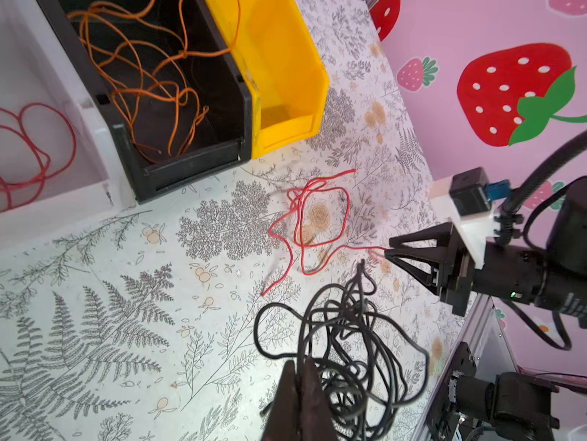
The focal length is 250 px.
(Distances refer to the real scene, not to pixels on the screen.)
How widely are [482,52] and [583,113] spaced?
0.664ft

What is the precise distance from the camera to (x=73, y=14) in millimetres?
215

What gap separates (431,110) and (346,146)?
0.324m

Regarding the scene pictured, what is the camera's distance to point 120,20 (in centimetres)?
24.4

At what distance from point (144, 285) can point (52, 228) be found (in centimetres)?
8.0

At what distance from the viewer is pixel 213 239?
0.891 feet

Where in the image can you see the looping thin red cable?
(318, 213)

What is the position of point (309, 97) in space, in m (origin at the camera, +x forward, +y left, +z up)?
(0.329, -0.022, 0.150)

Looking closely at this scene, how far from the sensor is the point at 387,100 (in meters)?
0.535

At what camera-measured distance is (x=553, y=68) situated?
43.5 centimetres

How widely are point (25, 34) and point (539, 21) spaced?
27.21 inches

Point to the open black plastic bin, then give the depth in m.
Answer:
(186, 170), 0.234 m

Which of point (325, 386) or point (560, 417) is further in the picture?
point (560, 417)

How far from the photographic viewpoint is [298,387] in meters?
0.076

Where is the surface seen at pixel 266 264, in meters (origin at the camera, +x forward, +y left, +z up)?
(0.300, 0.033, -0.050)

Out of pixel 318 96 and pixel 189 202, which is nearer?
pixel 189 202

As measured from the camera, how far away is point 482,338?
1.888ft

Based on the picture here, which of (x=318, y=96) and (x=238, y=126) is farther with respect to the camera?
(x=318, y=96)

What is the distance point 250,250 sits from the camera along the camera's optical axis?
0.293 m
